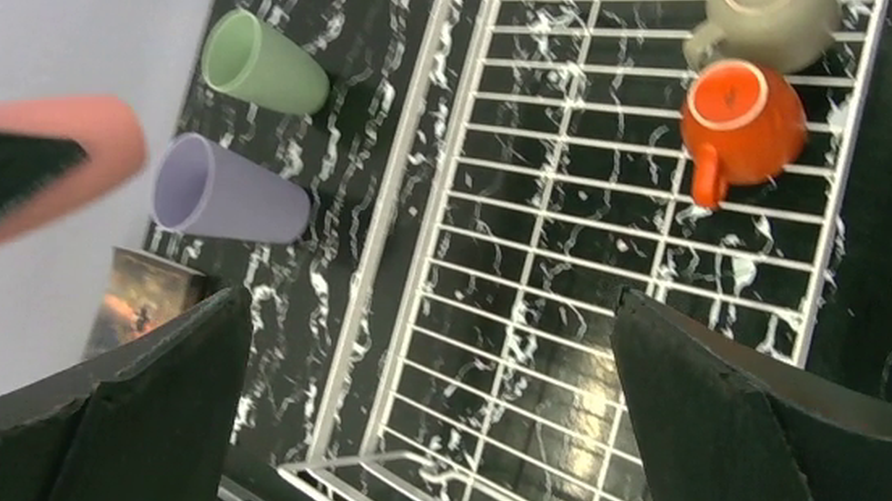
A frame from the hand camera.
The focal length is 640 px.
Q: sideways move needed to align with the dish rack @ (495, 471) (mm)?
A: right 46 millimeters
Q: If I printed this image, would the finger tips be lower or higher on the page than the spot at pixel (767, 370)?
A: higher
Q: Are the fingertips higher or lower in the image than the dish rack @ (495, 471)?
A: higher
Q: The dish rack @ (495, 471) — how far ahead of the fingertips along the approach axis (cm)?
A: approximately 7.8 centimeters
